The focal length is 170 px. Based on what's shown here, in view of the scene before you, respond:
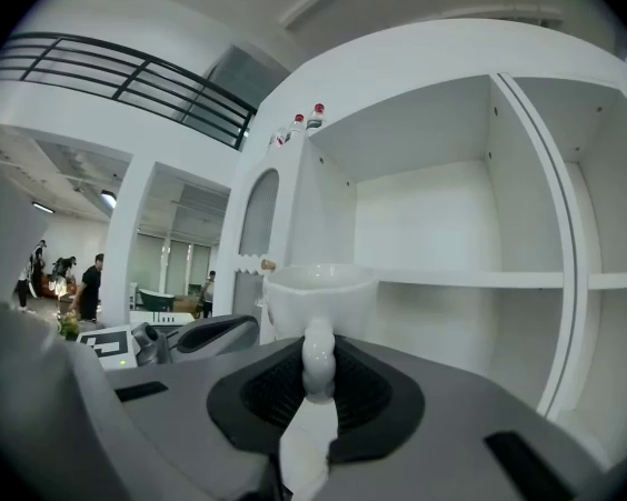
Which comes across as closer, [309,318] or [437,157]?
[309,318]

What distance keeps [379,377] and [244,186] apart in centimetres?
63.2

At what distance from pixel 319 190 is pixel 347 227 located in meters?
0.143

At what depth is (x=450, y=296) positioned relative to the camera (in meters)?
0.313

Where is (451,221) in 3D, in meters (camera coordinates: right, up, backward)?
(0.334, 0.071, -0.331)

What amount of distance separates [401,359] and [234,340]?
0.527ft

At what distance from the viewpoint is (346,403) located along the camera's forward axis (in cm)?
7.6

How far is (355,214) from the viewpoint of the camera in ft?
1.710

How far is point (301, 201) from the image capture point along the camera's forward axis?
0.352m

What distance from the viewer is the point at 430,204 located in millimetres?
371

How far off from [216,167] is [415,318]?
198.2cm

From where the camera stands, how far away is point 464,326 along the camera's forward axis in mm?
278

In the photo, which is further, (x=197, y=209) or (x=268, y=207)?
(x=197, y=209)

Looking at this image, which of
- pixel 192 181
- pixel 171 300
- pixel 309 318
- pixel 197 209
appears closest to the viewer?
pixel 309 318

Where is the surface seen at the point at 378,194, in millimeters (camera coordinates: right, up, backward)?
(198, 171, -479)

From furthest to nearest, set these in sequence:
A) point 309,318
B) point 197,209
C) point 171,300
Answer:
point 171,300, point 197,209, point 309,318

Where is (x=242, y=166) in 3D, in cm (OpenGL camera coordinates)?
(-71.6, 84.7, -153.2)

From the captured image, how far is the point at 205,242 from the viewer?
5.622 m

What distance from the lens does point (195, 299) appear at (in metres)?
5.168

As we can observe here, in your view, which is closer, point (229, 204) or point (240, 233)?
point (240, 233)

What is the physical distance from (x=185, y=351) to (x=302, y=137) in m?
0.454

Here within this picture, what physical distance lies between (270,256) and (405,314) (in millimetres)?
357

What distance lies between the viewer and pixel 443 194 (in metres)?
0.352
